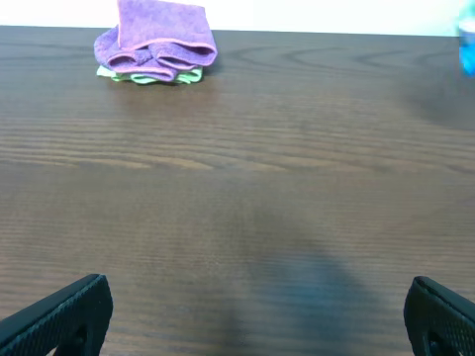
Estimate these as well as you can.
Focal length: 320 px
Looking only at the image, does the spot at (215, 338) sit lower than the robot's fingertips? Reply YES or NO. YES
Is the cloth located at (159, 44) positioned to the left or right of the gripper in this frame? left
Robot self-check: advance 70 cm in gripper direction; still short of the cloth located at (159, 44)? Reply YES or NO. NO
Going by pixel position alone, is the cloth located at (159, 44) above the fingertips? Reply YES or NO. YES
